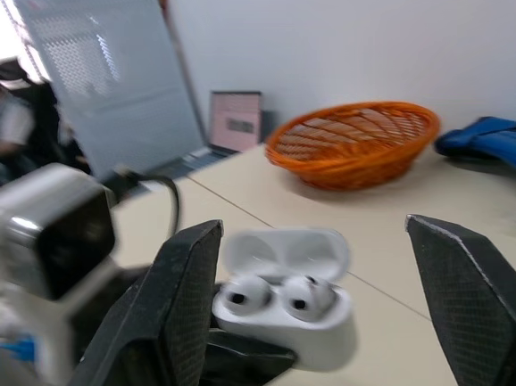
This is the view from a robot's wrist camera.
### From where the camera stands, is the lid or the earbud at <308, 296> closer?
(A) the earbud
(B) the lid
A

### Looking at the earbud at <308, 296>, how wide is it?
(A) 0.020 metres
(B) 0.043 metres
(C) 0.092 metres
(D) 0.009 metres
A

